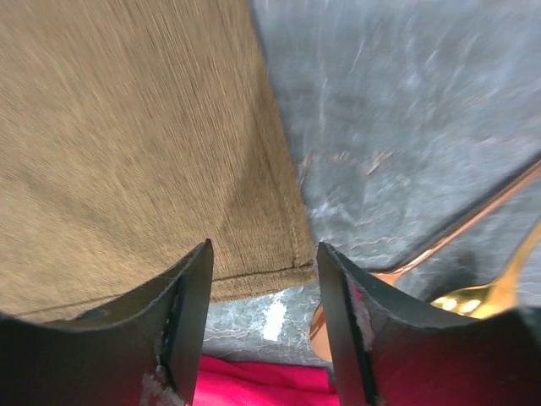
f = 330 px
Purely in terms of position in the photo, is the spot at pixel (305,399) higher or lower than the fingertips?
Lower
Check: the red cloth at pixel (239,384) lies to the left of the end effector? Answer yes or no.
Yes
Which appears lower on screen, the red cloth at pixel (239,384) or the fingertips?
The red cloth at pixel (239,384)
